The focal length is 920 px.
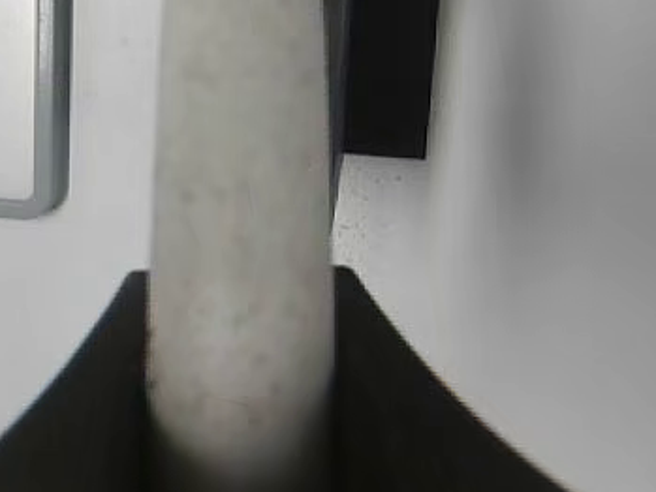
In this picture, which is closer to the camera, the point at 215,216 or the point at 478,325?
the point at 215,216

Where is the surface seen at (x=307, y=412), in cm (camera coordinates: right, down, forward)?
(-0.2, 1.6, 9.4)

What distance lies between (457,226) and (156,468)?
0.260 metres

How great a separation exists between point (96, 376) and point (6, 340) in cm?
29.4

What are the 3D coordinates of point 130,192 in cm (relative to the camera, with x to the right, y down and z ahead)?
(-7.5, -2.0, 34.6)

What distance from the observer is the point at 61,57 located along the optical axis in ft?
1.077

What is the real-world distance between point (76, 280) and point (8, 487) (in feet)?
0.961

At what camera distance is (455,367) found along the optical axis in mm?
361

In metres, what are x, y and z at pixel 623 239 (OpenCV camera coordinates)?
(0.105, -0.003, 0.343)

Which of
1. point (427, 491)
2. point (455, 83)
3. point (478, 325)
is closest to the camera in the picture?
point (427, 491)

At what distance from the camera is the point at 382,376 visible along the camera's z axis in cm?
9.3

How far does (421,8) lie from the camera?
31.7cm

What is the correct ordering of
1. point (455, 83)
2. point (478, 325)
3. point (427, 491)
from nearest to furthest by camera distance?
1. point (427, 491)
2. point (455, 83)
3. point (478, 325)

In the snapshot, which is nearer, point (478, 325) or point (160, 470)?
point (160, 470)

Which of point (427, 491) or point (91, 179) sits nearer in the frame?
point (427, 491)

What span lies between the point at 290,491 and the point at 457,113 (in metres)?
0.254

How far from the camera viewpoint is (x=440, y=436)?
3.29 inches

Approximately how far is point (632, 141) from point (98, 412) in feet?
0.922

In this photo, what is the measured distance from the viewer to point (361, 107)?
0.329m

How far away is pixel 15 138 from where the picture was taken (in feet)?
1.099

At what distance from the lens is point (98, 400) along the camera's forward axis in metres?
0.089

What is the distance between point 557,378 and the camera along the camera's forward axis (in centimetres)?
36.1

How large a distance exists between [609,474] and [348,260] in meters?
0.128
